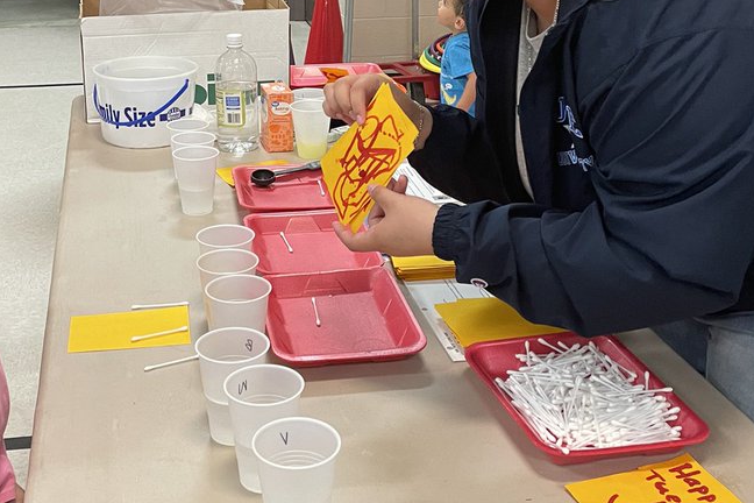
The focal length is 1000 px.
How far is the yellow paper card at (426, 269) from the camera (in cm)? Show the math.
Opposite edges: (393, 270), (454, 267)
True size ≈ 9.8 cm
Size in the image = √((454 − 393)² + (270 − 267)²) = 61 px
Distance from the camera = focal length × true size ÷ size in the image = 1000 × 9.8 ÷ 61 = 160.7 cm
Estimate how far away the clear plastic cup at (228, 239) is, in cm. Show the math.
Opposite edges: (195, 239), (254, 235)
True size ≈ 9.4 cm
Size in the image = √((254 − 195)² + (239 − 235)²) = 59 px
Distance from the camera = focal length × true size ÷ size in the image = 1000 × 9.4 ÷ 59 = 159.3 cm
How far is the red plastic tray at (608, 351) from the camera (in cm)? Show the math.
Opposite edges: (465, 353), (707, 436)
True size ≈ 33.5 cm
Size in the image = √((707 − 465)² + (436 − 353)²) = 256 px
Distance from the camera = focal length × true size ÷ size in the image = 1000 × 33.5 ÷ 256 = 130.9 cm
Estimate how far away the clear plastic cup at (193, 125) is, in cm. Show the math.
Opposite edges: (167, 128), (211, 124)
True size ≈ 9.5 cm
Size in the image = √((211 − 167)² + (128 − 124)²) = 44 px
Distance from the camera = focal length × true size ÷ size in the image = 1000 × 9.5 ÷ 44 = 215.9 cm
